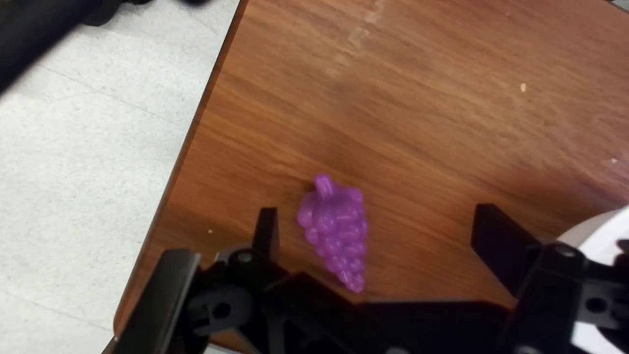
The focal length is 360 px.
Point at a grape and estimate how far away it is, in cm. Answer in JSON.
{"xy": [339, 230], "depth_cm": 20.8}
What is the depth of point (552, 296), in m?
0.088
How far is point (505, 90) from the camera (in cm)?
24.1
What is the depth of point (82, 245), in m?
0.966
